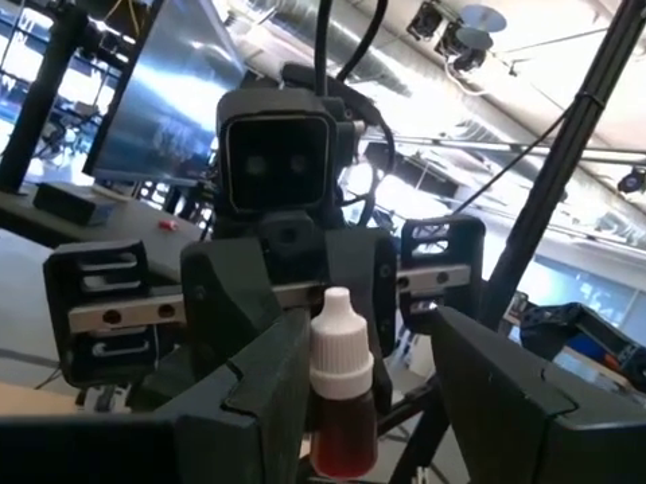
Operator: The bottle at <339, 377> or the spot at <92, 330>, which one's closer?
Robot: bottle at <339, 377>
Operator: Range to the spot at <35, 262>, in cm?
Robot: 302.1
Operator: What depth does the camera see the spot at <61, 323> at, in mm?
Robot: 168
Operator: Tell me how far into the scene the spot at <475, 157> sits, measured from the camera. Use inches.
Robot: 176.5
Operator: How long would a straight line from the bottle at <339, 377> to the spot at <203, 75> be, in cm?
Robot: 117.4
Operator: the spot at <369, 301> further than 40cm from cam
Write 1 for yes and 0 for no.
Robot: 0
